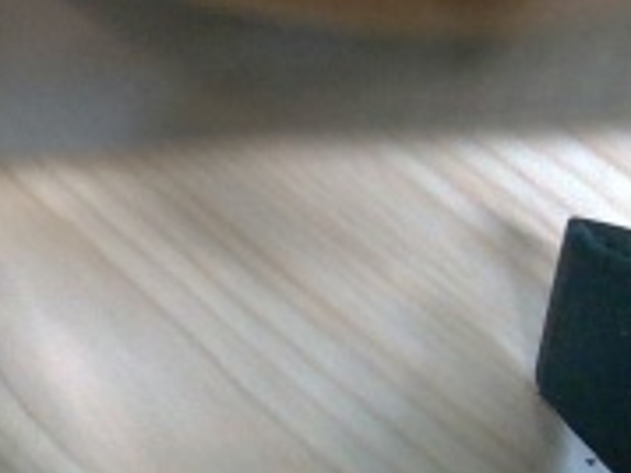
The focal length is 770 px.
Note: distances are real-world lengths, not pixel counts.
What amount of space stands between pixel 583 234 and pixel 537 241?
3.1 cm

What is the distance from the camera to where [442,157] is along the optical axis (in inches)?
4.91

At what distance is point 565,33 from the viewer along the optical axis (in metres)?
0.140

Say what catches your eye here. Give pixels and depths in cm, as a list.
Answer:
- container wall (153, 65): 12.3 cm

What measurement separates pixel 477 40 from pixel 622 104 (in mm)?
25

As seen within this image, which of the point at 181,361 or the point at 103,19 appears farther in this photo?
the point at 103,19

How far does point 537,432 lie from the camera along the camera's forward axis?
10.8 cm

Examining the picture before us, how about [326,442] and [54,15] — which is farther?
[54,15]

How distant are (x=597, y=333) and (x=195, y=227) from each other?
53mm

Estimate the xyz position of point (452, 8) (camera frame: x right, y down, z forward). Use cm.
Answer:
(2.3, -3.9, 13.9)

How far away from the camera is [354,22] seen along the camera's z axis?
0.134 metres

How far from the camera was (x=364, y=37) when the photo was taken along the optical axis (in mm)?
132

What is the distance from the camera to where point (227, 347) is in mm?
105

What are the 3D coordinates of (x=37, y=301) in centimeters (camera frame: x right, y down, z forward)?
(-3.9, 0.9, 10.2)

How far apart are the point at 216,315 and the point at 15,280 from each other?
0.029m

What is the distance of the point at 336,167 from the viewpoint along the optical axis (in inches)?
4.74

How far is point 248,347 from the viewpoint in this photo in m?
0.105

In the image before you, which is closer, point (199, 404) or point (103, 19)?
point (199, 404)
